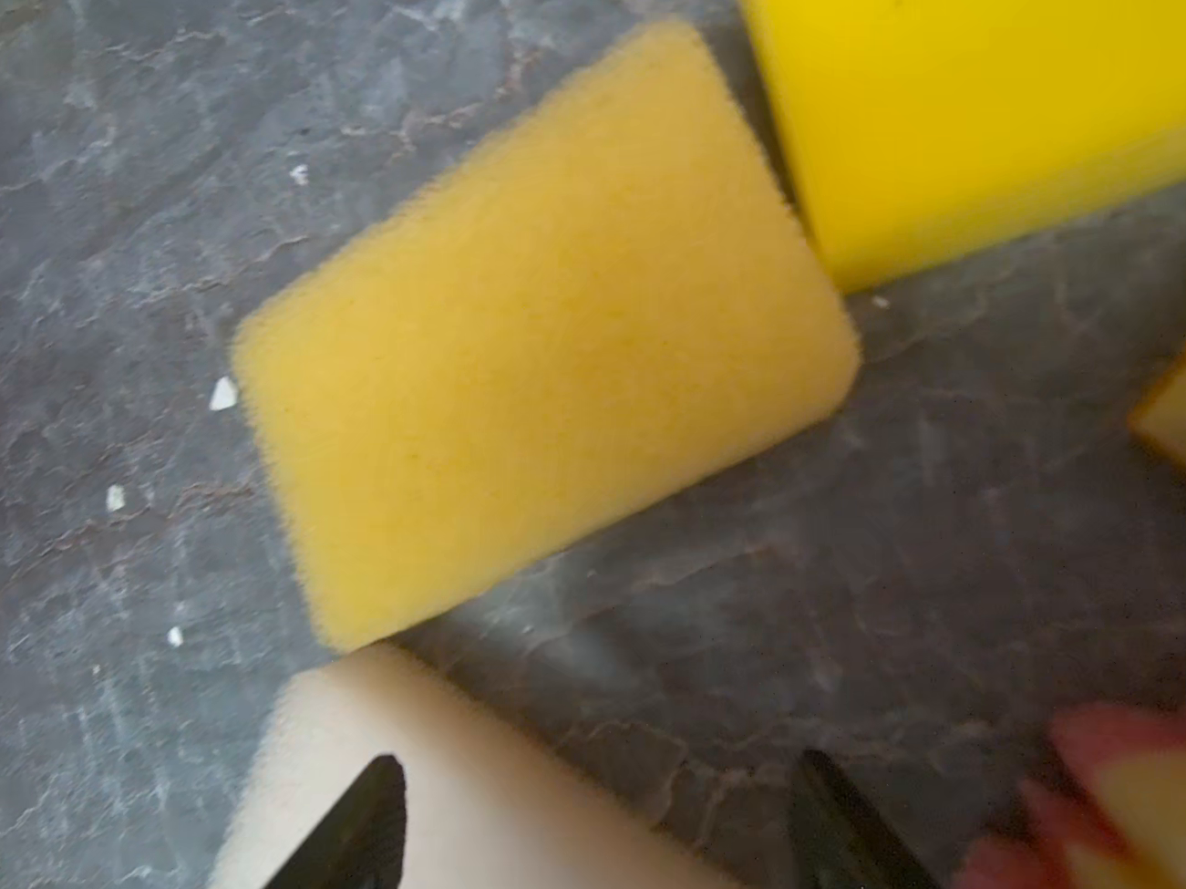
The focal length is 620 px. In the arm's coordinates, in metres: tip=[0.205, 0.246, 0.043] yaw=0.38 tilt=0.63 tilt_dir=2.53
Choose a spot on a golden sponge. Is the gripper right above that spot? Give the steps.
Golden sponge: at (540, 329)
Going straight down, the gripper lands at: (643, 705)
Gap right in the image ~ -0.011 m
Gap up in the image ~ 0.069 m
Image right, in the arm's axes = (cos(yaw), sin(yaw)) = (cos(0.38), sin(0.38)) = (0.929, 0.371)
Image up, in the arm's axes = (-sin(yaw), cos(yaw)) = (-0.371, 0.929)
Move = gap right * image right + gap up * image up = -0.011 * (0.929, 0.371) + 0.069 * (-0.371, 0.929) = (-0.036, 0.060) m
Goal = tip + move = (0.205, 0.246) + (-0.036, 0.060) = (0.169, 0.306) m
Distance to move = sqrt((-0.036)**2 + 0.060**2) = 0.070 m
Lined up (within 0.02 m)? 0.070 >= 0.02, so no
